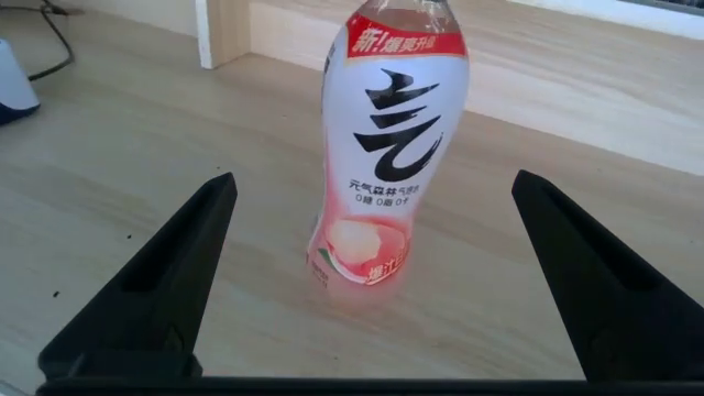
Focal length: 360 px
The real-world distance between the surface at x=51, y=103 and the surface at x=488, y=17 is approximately 20 in.
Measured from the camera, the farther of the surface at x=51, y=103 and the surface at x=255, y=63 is the surface at x=255, y=63.
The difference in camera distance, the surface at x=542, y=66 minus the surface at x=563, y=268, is 14 in.
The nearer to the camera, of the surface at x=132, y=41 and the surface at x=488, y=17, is the surface at x=488, y=17.
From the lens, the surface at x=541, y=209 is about 4 in away.
